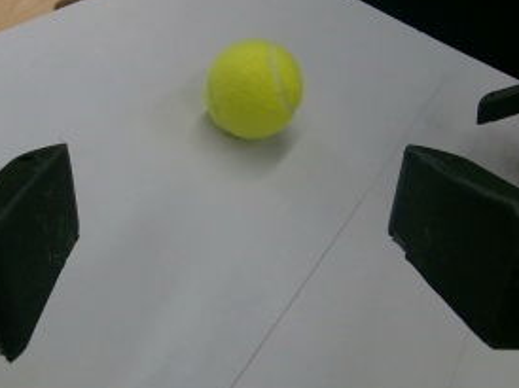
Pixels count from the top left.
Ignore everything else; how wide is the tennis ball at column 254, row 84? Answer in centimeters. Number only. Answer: 6
